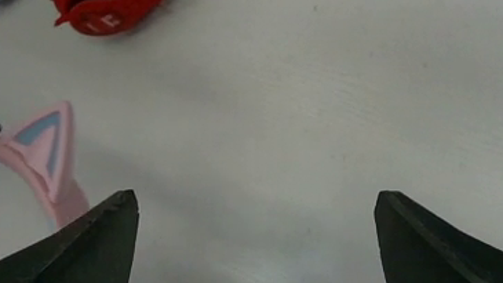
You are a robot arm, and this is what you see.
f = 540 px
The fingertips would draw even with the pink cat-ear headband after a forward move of 3.6 inches.
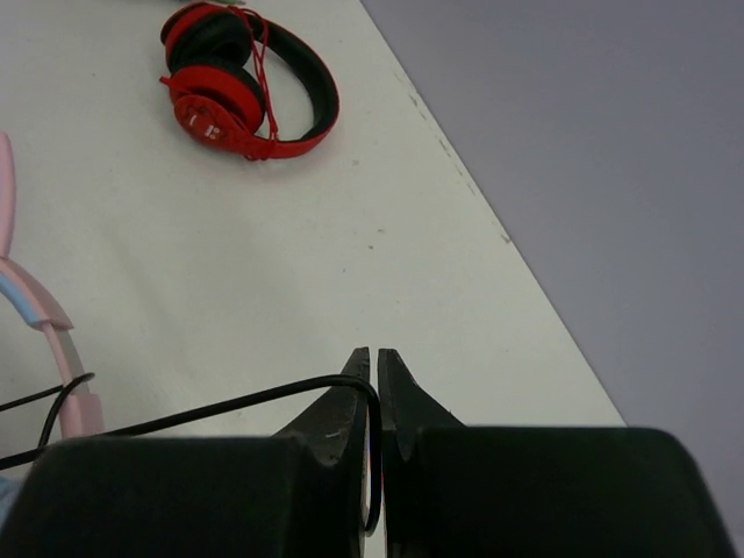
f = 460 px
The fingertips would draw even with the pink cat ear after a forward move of 1.9 inches.
